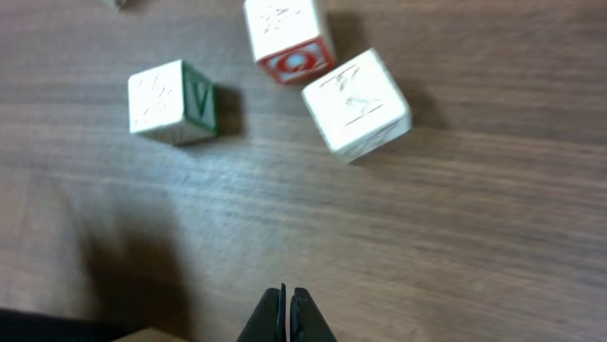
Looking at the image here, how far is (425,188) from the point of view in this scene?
0.154m

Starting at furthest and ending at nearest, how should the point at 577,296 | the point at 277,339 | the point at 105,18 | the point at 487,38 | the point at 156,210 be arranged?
the point at 105,18 > the point at 156,210 > the point at 487,38 > the point at 577,296 > the point at 277,339

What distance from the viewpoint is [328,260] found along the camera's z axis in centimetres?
16.2

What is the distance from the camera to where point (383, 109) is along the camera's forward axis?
134mm

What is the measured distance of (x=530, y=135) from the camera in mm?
148

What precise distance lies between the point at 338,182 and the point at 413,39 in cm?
7.4

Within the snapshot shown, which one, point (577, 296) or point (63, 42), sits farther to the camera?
point (63, 42)

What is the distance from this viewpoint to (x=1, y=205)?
0.230m

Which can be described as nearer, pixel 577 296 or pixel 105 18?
pixel 577 296

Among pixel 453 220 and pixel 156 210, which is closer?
pixel 453 220

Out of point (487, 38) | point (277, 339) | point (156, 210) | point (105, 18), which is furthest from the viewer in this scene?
point (105, 18)

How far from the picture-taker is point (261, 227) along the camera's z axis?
17.3cm

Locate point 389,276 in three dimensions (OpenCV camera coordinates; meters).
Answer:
(0.036, 0.045, 0.154)

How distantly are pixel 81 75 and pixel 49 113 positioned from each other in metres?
0.034

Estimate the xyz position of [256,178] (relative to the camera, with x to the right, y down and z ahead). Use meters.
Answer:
(-0.023, 0.004, 0.177)

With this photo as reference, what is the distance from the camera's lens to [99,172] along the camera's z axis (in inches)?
8.19

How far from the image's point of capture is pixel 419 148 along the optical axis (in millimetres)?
158

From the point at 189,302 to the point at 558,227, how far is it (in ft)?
0.542

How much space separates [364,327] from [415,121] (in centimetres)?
9.2

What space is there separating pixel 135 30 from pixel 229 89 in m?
0.082

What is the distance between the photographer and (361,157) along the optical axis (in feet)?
0.539

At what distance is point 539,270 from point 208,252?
143 mm

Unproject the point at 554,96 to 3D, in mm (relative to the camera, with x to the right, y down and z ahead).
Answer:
(100, -30, 148)
